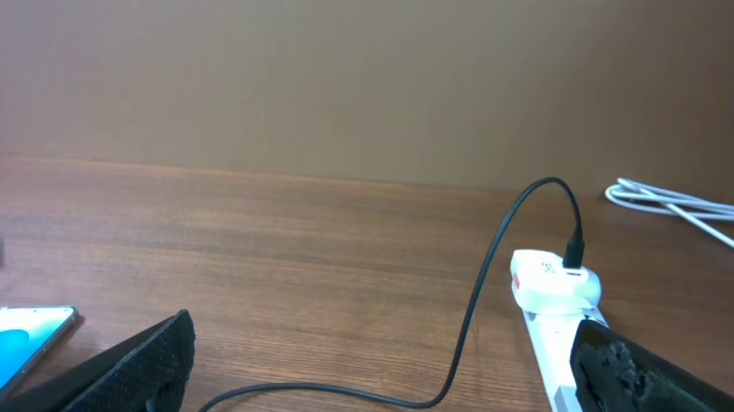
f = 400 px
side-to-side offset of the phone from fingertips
Left 290 mm
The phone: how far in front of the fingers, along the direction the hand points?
172 mm
